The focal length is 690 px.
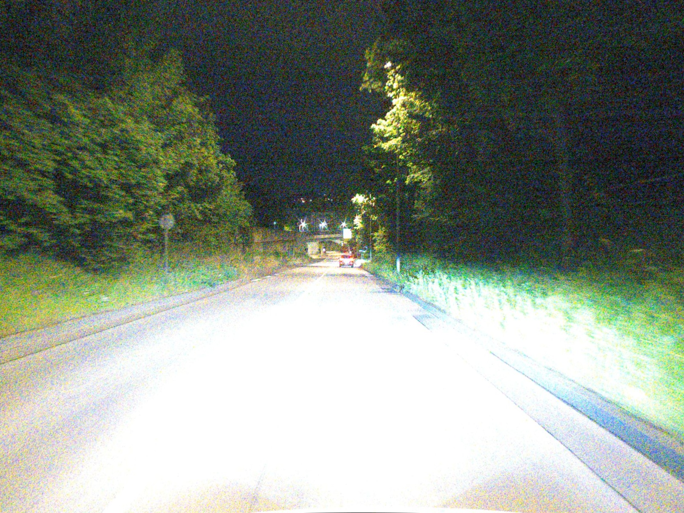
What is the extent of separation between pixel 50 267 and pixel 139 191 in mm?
3628

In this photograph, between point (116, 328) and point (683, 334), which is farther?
point (116, 328)

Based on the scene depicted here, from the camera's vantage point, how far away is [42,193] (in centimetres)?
1579

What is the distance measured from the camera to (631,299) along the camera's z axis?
1032 centimetres

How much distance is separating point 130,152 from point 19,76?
3.12m

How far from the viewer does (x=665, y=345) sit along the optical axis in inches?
295

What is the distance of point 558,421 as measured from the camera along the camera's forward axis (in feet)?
20.8

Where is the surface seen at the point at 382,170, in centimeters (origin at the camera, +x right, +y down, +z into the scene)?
(301, -608, 5108)

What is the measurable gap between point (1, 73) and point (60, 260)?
5.17 m

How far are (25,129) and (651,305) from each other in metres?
13.0

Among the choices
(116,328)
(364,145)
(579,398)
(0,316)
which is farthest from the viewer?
(364,145)

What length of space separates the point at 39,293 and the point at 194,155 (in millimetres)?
9024

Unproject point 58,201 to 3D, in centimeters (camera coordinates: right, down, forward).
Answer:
(-640, -120, 1577)

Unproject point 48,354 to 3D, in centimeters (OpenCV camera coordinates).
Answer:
(-444, 141, 1058)

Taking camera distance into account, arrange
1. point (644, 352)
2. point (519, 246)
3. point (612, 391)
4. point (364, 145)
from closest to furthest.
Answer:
point (612, 391), point (644, 352), point (519, 246), point (364, 145)

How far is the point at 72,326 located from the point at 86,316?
1.26m

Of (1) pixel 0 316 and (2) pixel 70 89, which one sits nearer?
(1) pixel 0 316

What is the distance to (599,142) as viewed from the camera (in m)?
26.8

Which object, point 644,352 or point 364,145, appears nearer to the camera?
point 644,352

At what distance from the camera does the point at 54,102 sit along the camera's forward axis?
17.4 meters

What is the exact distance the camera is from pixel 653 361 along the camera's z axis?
7138mm

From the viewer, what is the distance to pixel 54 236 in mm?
18648

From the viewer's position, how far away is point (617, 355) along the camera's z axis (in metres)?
7.80
